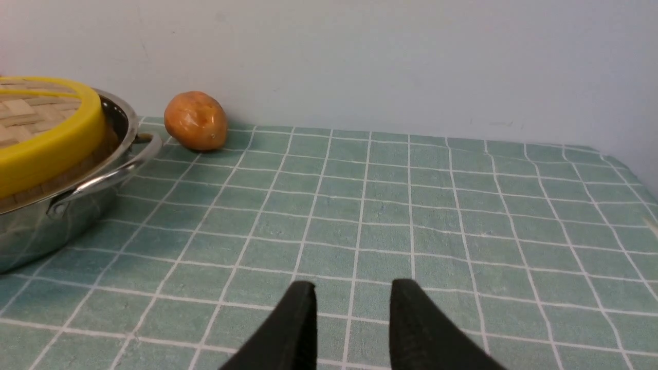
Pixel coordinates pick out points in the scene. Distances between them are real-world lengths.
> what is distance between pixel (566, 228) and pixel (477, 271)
Approximately 4.6 in
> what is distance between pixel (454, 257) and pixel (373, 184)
Approximately 4.9 in
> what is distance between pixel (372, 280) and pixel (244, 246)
Approximately 4.3 in
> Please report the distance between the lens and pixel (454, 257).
Approximately 15.3 in
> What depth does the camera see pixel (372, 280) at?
Approximately 14.2 in
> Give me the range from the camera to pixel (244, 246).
Approximately 15.2 in
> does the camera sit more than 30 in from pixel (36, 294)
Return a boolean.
False
